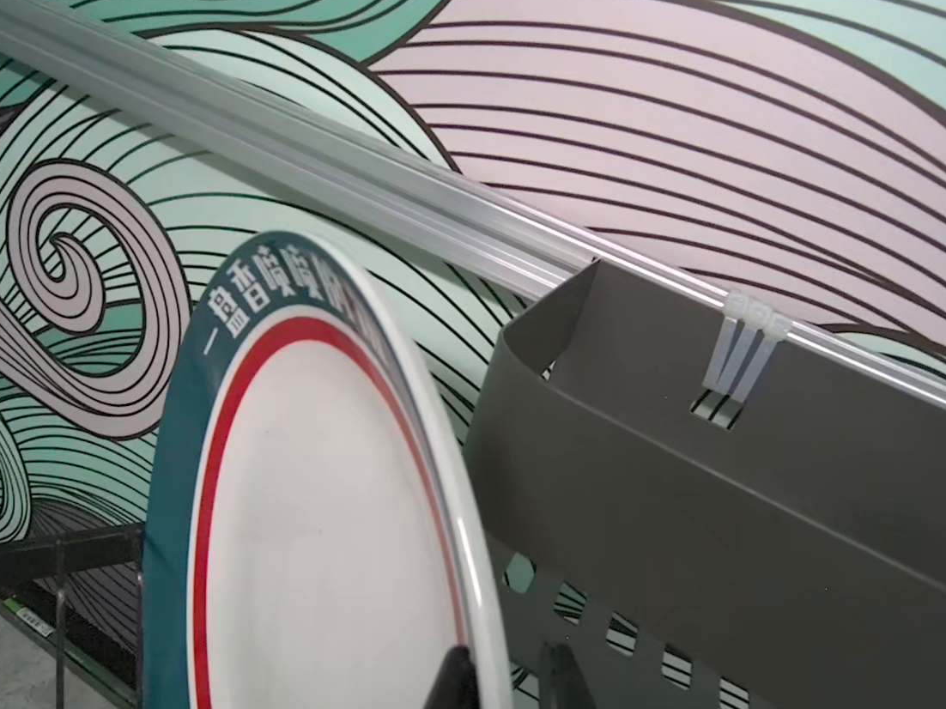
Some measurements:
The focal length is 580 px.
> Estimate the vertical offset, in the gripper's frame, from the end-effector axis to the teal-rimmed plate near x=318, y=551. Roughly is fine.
down by 0.03 meters
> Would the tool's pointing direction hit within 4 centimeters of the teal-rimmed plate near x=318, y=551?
no
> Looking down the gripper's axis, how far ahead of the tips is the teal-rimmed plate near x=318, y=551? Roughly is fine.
0.05 meters
